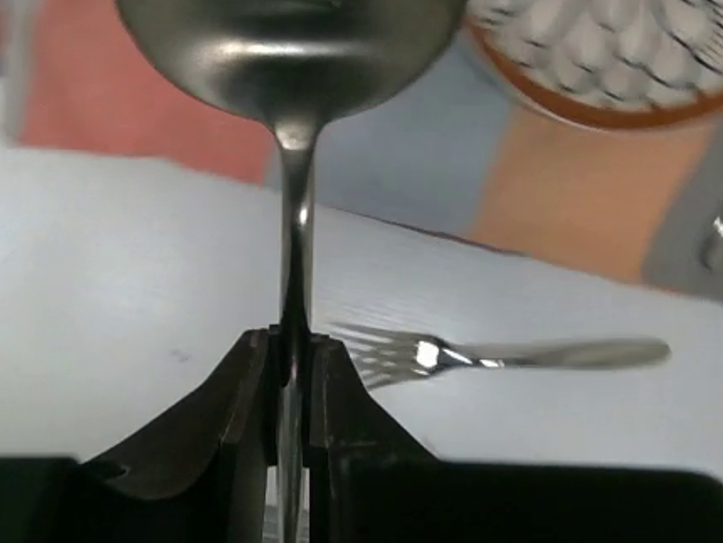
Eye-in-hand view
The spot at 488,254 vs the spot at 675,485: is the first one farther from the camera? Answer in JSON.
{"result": true}
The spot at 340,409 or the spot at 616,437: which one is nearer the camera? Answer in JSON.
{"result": "spot at 340,409"}
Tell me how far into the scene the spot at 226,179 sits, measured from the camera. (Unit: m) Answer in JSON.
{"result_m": 0.294}
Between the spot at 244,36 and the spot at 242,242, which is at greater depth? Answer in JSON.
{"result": "spot at 242,242"}
